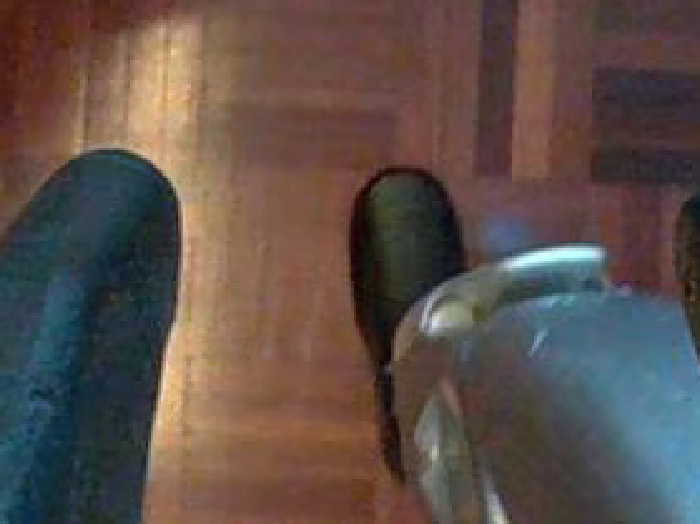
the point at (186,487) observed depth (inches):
26.5
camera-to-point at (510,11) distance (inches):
25.0
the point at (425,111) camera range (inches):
25.3
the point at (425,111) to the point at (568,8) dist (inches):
4.4
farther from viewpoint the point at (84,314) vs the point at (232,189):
point at (232,189)
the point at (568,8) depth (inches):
25.0
